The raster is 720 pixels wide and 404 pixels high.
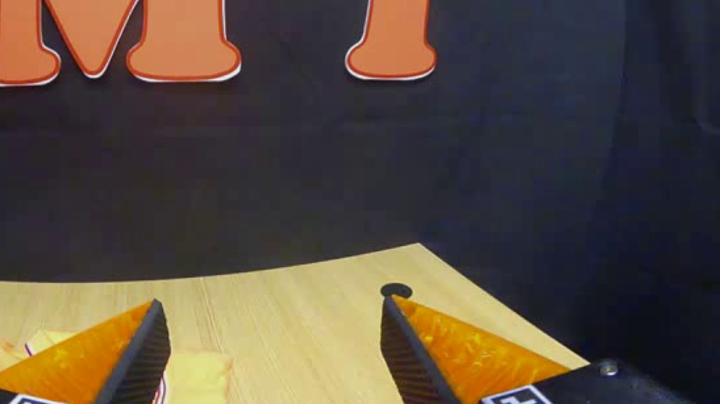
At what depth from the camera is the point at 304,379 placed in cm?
47.0

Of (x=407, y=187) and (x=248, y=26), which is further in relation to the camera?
(x=407, y=187)

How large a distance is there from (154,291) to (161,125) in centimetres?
30.1

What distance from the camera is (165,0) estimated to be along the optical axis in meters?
0.41

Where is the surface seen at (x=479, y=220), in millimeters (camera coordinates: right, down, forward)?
(245, 49, 840)

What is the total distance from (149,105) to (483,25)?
1.757ft

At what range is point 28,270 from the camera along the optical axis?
0.52 m

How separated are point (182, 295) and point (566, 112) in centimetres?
81.4

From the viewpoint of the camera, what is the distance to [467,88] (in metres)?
0.67

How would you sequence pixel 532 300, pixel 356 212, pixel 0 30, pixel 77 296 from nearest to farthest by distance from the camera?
pixel 0 30, pixel 77 296, pixel 356 212, pixel 532 300

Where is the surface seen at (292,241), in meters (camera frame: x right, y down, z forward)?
(-0.107, 0.074, 0.682)

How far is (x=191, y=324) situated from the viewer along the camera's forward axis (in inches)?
21.23

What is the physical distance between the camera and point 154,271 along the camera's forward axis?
0.61m

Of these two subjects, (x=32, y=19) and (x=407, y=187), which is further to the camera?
(x=407, y=187)

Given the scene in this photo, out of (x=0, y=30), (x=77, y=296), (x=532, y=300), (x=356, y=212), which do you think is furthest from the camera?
(x=532, y=300)

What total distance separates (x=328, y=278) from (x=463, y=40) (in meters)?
0.49

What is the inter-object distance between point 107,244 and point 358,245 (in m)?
0.42

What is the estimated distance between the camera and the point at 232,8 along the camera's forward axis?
0.45 meters

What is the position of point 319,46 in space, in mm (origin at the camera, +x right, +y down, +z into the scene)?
(-49, -233, 524)

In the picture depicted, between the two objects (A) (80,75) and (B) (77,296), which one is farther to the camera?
(B) (77,296)

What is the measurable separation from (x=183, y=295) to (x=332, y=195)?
292mm

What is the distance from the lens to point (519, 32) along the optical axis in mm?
657

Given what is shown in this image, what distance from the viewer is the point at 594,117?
0.84 m
